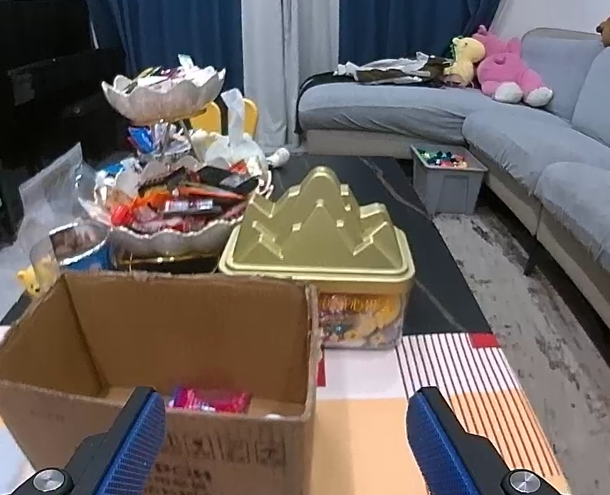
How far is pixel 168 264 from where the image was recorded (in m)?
0.625

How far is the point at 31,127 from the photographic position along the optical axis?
1.642 metres

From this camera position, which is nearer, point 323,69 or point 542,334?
point 542,334

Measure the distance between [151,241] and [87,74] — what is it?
197.6 cm

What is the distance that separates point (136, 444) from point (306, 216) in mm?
373

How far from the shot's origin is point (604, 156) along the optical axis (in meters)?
1.311

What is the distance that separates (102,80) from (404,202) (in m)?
2.041

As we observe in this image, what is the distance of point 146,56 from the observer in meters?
2.406

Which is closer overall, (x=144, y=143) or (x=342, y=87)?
(x=144, y=143)

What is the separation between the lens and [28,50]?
1781 mm

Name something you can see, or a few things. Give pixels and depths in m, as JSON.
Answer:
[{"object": "gold tin", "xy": [323, 238], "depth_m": 0.446}, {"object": "table", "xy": [423, 238], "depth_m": 0.738}]

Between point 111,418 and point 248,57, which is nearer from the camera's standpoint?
point 111,418

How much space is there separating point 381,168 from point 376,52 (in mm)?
1779

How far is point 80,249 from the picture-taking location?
0.471 m

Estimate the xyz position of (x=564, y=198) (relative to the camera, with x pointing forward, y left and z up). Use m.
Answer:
(1.039, -0.705, 0.143)

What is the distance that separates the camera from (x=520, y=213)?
1.402m

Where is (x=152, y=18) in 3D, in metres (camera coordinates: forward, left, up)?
(2.311, 0.910, 1.415)

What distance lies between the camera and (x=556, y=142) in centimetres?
134.3
